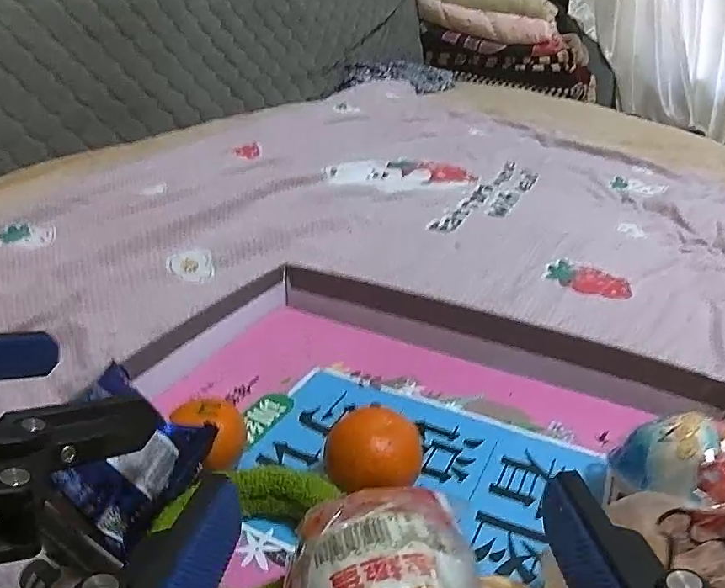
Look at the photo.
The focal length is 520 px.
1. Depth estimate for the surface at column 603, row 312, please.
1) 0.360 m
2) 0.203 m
1
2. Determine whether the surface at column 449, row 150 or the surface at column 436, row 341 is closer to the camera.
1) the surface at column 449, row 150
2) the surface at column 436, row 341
2
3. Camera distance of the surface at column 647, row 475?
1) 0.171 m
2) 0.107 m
1
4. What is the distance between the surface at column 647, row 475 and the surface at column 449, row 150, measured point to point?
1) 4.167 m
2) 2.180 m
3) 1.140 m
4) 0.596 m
4
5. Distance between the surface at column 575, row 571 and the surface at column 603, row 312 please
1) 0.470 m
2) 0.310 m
2
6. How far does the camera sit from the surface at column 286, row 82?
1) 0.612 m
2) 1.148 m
2
